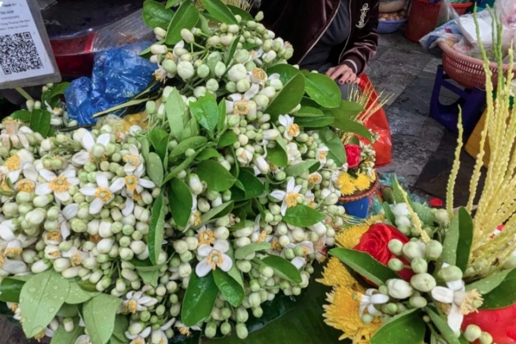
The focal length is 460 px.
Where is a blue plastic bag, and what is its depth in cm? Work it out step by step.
Pixel: (109, 82)
Edges: (67, 114), (150, 44)
Size in pixels = sqrt((150 - 67)^2 + (114 - 44)^2) = 109 px
Actual size: about 13.9 cm
Depth = focal length * actual size / size in pixels = 460 * 13.9 / 109 = 58.7 cm
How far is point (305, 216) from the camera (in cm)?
49.1
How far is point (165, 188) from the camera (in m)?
0.457
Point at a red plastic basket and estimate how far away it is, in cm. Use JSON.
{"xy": [476, 69], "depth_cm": 138.0}
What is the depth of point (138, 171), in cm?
43.4
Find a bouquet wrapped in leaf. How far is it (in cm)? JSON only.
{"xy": [152, 199], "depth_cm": 44.7}
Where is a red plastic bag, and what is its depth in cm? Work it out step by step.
Pixel: (377, 127)
Edges: (365, 74), (386, 164)
Size in pixels = sqrt((386 - 365)^2 + (164 - 74)^2) = 92 px
Actual size: about 23.2 cm
Depth = focal length * actual size / size in pixels = 460 * 23.2 / 92 = 116.0 cm
